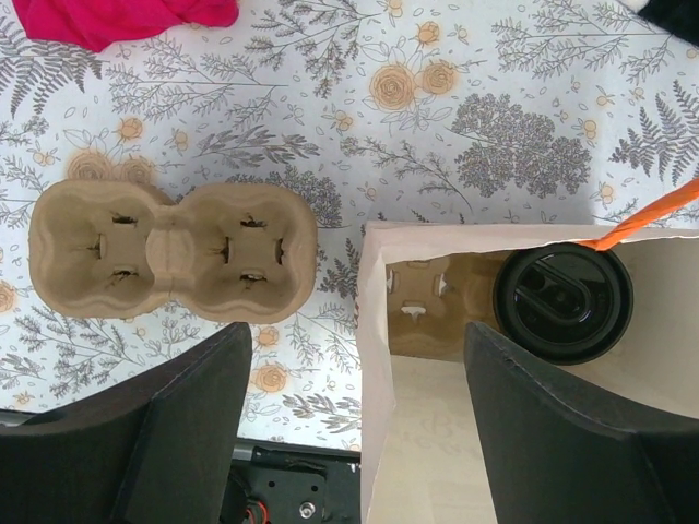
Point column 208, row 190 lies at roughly 354 millimetres from the camera.
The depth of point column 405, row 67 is 410 millimetres.
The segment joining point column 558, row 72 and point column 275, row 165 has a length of 263 millimetres.
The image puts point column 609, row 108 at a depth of 408 millimetres.
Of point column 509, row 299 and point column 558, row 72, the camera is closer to point column 509, row 299.
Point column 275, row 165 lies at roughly 421 millimetres from the camera.
